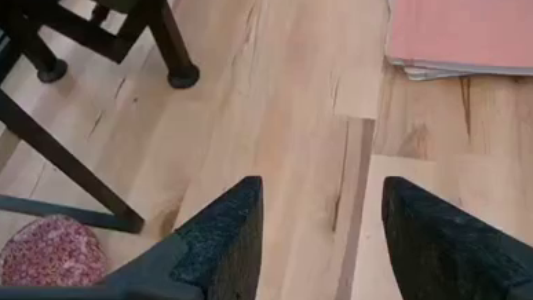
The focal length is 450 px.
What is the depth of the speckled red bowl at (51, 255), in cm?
27.7
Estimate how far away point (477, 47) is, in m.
0.371
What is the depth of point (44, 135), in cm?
22.2
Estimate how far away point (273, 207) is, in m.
0.320
